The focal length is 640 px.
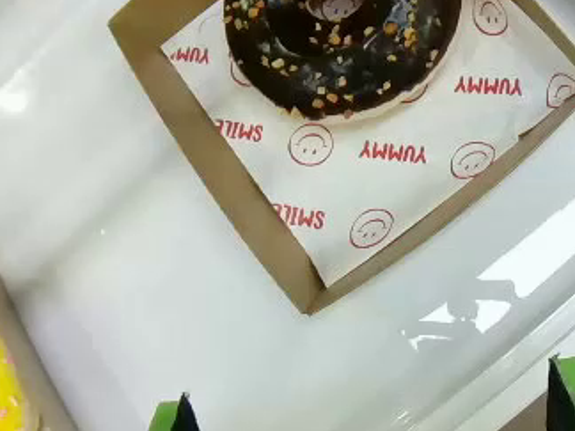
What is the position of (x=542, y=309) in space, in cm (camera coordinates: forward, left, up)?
(21.8, -9.1, -3.5)

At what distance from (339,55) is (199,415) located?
0.151m

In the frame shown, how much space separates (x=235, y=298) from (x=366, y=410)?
0.067 meters

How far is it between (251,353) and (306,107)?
3.86 inches

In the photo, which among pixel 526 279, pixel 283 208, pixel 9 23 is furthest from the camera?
pixel 9 23

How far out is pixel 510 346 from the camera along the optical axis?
0.696 feet

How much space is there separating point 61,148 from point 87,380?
104mm

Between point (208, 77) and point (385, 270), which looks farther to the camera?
point (208, 77)

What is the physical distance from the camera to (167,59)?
269mm

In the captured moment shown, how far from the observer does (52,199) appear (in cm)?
27.9

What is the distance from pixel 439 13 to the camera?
8.14 inches

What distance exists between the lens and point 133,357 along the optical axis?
0.262 metres

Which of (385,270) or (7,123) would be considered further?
(7,123)

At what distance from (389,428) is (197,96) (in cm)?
15.3

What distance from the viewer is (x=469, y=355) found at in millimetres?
227

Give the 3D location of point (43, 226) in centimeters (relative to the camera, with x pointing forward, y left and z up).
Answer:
(27.9, 11.1, -0.5)

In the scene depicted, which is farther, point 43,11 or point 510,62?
point 43,11

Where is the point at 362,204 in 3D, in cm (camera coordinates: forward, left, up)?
(24.4, -2.9, 0.4)

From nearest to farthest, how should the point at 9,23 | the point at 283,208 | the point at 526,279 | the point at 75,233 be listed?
the point at 526,279 → the point at 283,208 → the point at 75,233 → the point at 9,23

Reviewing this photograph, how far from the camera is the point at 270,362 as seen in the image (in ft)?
0.812

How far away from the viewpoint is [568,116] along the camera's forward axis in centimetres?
22.4

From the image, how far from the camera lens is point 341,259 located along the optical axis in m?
0.244

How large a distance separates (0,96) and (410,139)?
0.654ft
